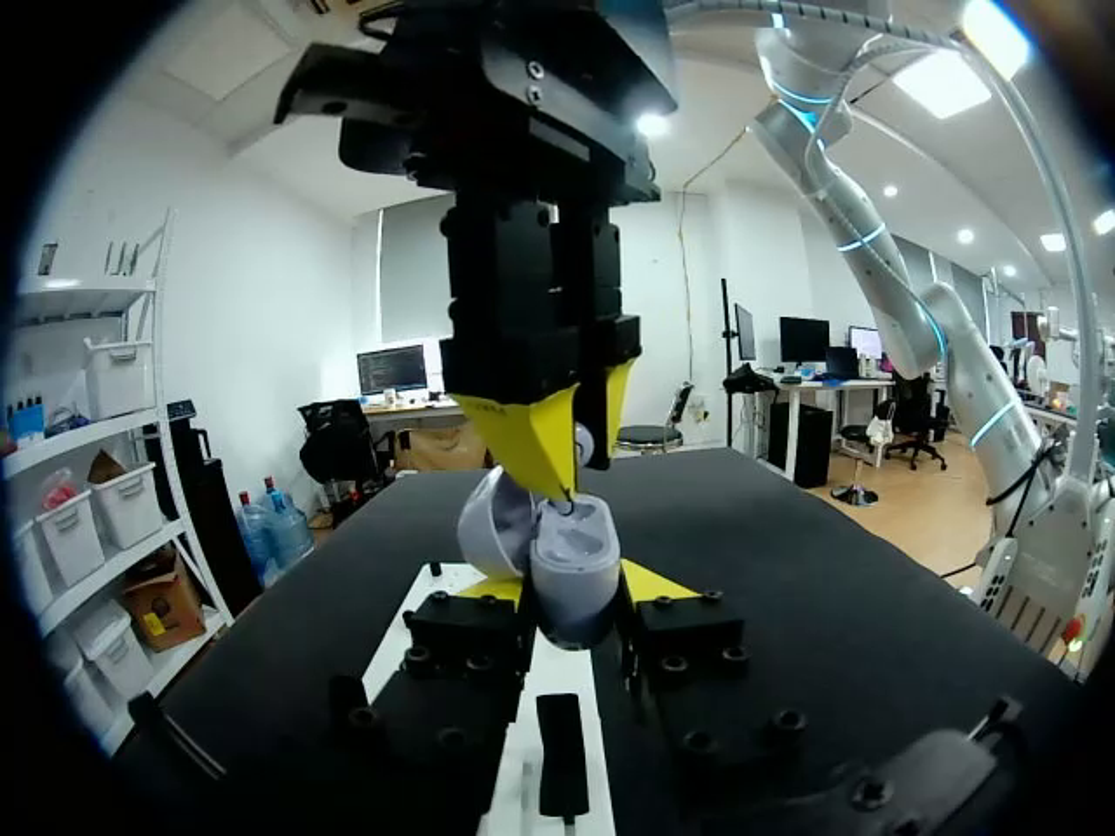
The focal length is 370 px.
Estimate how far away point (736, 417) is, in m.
2.769
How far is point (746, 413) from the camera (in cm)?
267.3
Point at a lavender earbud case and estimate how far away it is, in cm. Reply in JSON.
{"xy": [574, 561], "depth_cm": 9.1}
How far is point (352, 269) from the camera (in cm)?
263.4
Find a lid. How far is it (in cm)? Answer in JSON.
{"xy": [490, 525], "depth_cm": 9.5}
